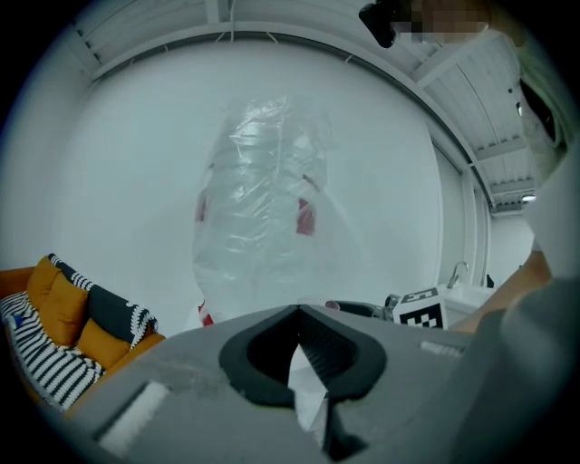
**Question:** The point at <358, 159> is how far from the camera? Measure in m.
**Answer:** 0.650 m

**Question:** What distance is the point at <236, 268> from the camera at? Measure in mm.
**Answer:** 191 mm

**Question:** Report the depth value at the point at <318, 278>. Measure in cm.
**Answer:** 58.3 cm

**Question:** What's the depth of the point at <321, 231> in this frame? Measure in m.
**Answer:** 0.589 m

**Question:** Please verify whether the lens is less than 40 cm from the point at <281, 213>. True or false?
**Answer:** true

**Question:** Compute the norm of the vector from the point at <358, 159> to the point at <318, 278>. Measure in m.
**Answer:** 0.661 m

